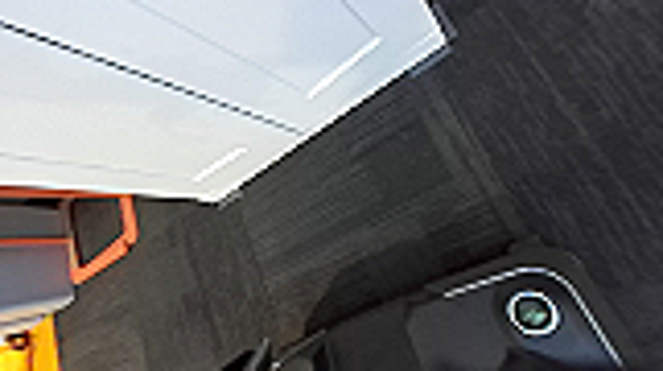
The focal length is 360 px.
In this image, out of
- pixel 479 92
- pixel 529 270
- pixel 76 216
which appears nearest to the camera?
pixel 529 270

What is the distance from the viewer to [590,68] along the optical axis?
69.2 cm

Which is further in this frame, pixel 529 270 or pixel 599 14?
pixel 599 14

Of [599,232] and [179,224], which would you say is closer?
[599,232]

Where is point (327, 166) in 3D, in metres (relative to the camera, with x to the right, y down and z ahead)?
(-0.011, -0.049, 0.961)

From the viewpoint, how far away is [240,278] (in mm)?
1064

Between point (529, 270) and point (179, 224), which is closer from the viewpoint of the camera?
point (529, 270)

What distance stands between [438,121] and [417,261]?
322 millimetres

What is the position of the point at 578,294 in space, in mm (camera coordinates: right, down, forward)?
(298, 132, 436)

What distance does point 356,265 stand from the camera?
2.913 feet

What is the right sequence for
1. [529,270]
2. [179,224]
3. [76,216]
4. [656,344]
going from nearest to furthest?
[529,270], [656,344], [179,224], [76,216]

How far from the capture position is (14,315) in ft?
4.609

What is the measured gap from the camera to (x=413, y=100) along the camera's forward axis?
2.825 ft

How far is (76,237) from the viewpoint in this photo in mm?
1549

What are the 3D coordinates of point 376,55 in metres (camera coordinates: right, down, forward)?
(0.096, -0.277, 0.772)

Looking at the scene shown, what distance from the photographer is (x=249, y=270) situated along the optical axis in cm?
105.3

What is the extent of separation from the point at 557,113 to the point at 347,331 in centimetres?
58.5

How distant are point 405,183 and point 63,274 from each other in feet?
5.189

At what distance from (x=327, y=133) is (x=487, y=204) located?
43.8 cm

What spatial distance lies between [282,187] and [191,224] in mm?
390

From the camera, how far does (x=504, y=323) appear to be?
47.4cm

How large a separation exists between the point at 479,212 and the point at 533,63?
1.054 feet

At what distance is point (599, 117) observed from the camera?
2.224 feet
